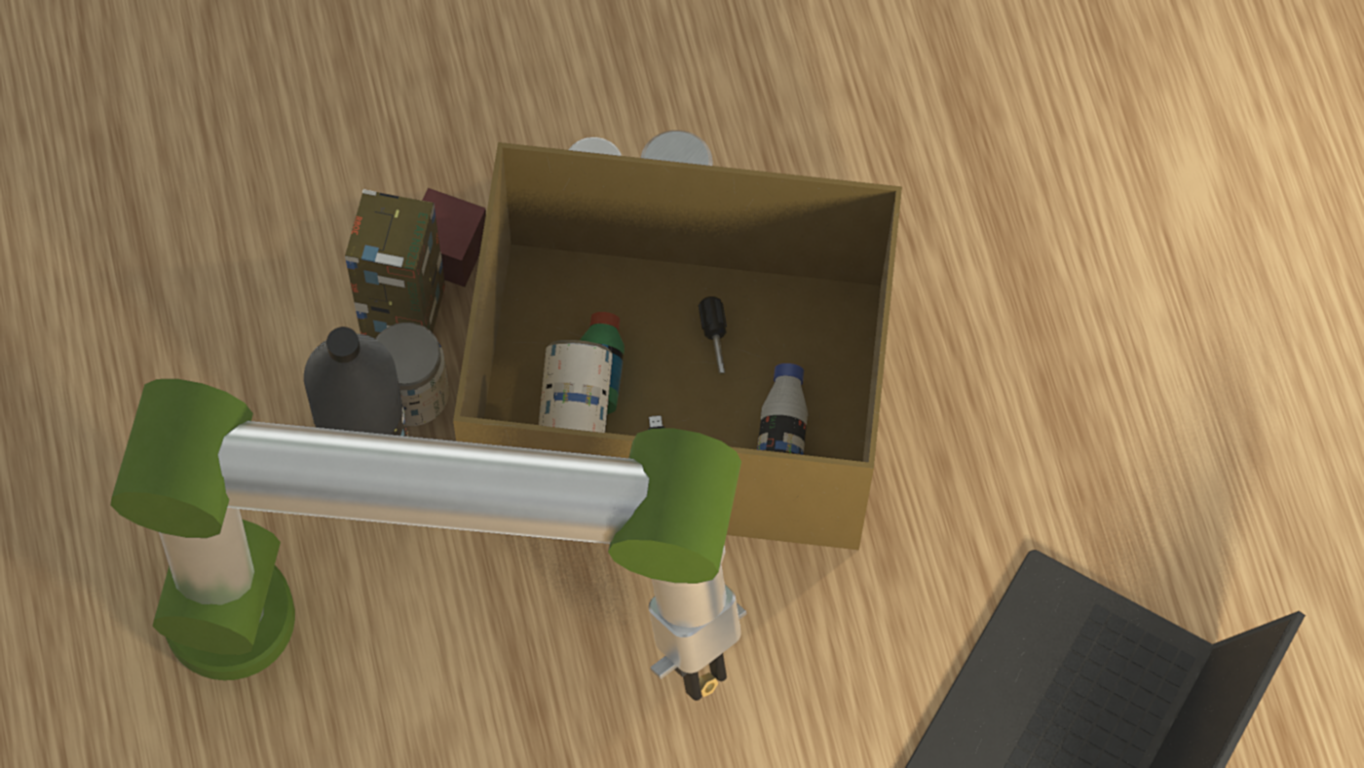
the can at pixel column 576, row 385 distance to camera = 3.08 metres.
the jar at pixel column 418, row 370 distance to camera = 3.09 metres.
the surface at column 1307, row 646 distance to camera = 3.10 metres.
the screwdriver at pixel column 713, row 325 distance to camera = 3.20 metres.
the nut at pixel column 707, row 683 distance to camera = 2.98 metres.
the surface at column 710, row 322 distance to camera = 3.20 metres.
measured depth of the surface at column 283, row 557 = 3.12 metres.
